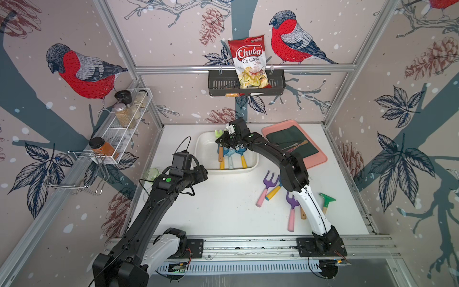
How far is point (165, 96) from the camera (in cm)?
111.7
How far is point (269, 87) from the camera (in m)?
0.94
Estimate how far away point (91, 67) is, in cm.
70.3
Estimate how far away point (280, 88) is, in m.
0.93
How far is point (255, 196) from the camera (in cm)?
89.8
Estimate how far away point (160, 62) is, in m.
0.95
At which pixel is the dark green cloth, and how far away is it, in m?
(283, 138), 1.165 m
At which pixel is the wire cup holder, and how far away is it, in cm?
(78, 173), 58.8 cm
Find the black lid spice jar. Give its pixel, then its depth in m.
(125, 96), 0.744 m
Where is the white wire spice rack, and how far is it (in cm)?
(126, 117), 73.5 cm
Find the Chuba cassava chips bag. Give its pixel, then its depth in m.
(249, 53), 0.827 m
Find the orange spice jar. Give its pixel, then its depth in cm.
(99, 146), 60.1 cm
